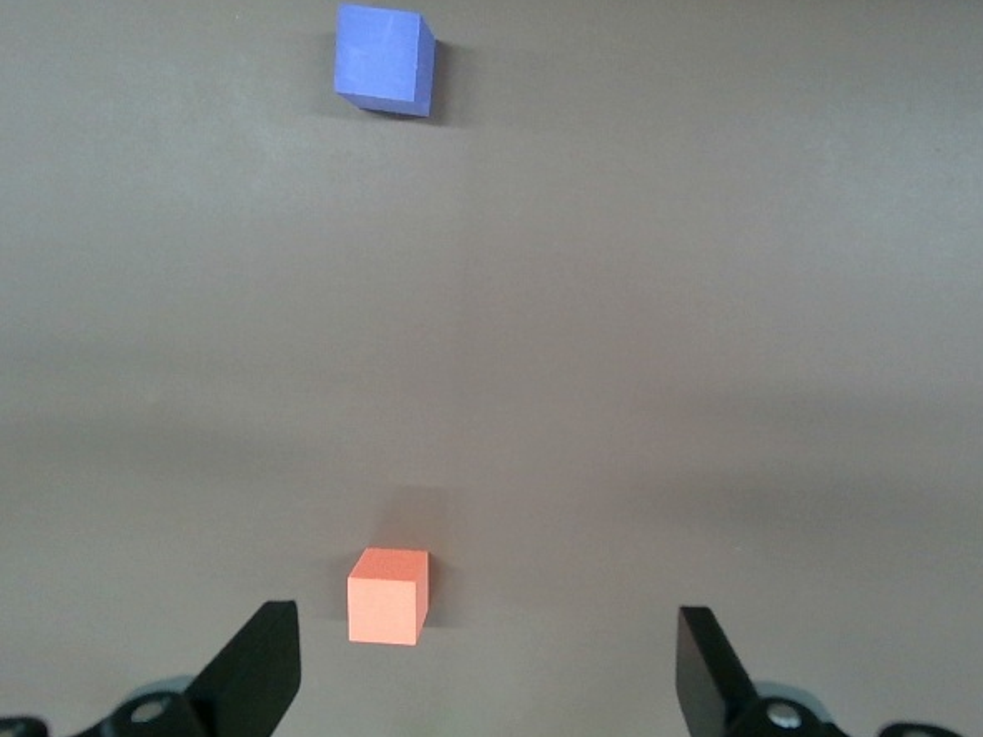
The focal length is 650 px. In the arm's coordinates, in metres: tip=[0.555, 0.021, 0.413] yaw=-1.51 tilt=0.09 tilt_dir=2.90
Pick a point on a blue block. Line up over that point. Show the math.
Blue block: at (386, 47)
Going straight down, the gripper lands at: (531, 357)
Gap right in the picture ≈ -0.102 m
Gap up in the picture ≈ 0.240 m
Picture right, in the arm's axes = (cos(yaw), sin(yaw)) = (cos(-1.51), sin(-1.51)) = (0.061, -0.998)
Picture up, in the arm's axes = (-sin(yaw), cos(yaw)) = (0.998, 0.061)
Move = gap right × picture right + gap up × picture up = -0.102 × (0.061, -0.998) + 0.240 × (0.998, 0.061) = (0.233, 0.116) m
Goal = tip + move = (0.555, 0.021) + (0.233, 0.116) = (0.788, 0.137) m
Length of the move = √(0.233² + 0.116²) = 0.260 m
Already lined up (within 0.02 m)? 0.260 ≥ 0.02, so no
